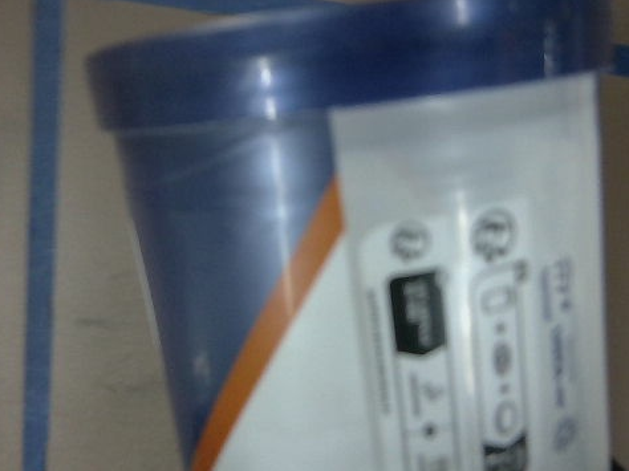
Determine the distance from the spot at (354, 429) to the spot at (466, 414). I need it in centimetres.
Answer:
1.8 centimeters.
Any idea how far the spot at (291, 49) is from the spot at (405, 291)? I need it in centimetres.
Answer:
4.0 centimeters.
which is nearer, the spot at (48, 110) or the spot at (523, 308)
Answer:
The spot at (523, 308).
The spot at (165, 311): more than 6.1 centimeters from the lens or not?
Answer:
Yep.
So how far away from us is the spot at (466, 414) in this picture? I need it in centimetres.
Answer:
9.7 centimeters.
